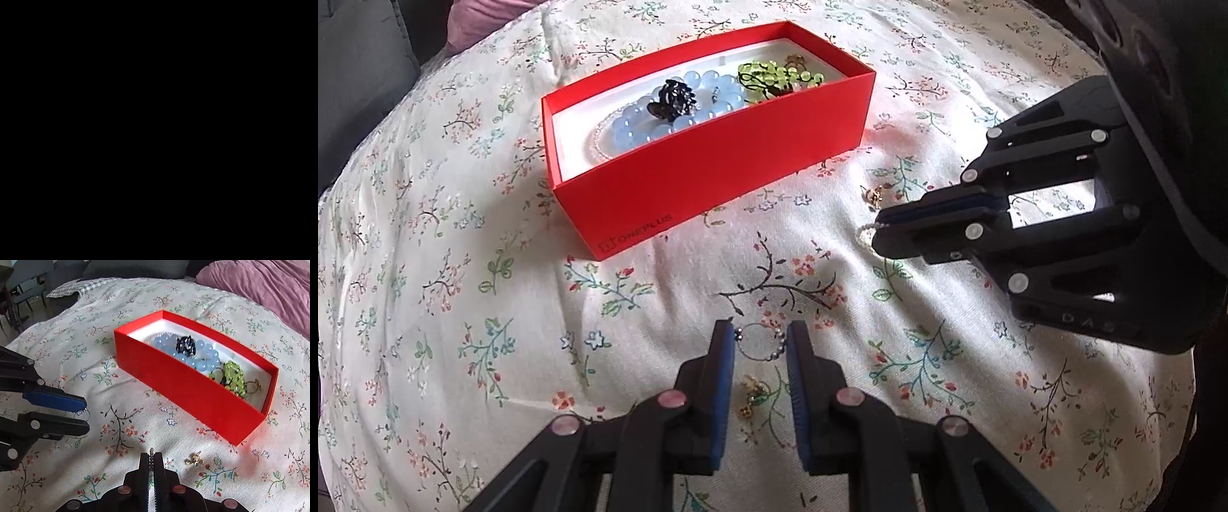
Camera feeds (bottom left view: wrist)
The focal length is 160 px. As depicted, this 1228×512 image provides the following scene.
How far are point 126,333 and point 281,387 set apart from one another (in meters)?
0.236

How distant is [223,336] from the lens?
189 mm

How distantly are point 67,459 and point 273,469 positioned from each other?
20.6 cm

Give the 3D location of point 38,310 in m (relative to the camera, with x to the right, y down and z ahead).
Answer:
(-1.713, -1.243, 1.842)

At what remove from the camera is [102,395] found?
0.179 m

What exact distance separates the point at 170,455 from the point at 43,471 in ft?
0.408

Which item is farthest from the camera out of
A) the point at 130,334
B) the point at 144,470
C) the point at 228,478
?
the point at 130,334

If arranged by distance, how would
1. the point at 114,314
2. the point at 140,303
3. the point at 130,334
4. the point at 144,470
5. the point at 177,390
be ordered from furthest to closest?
the point at 140,303 > the point at 114,314 > the point at 130,334 > the point at 177,390 > the point at 144,470

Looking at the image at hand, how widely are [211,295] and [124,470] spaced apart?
0.447m

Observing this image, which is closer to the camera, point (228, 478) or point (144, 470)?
point (144, 470)

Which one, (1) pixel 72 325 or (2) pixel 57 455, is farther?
(1) pixel 72 325

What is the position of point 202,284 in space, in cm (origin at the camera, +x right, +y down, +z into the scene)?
(18.5, -41.6, 54.9)

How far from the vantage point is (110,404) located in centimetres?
17.1

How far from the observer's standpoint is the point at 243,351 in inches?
7.06

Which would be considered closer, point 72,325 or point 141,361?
point 141,361

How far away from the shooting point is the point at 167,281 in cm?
48.8

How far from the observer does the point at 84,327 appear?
30.7 cm

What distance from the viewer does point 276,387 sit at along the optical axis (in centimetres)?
20.1

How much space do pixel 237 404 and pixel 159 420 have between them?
7.5cm

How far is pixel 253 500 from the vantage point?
9.8 centimetres

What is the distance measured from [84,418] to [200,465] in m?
0.125

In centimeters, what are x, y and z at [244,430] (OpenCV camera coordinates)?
(8.1, 3.6, 12.8)

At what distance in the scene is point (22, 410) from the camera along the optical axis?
0.522 ft
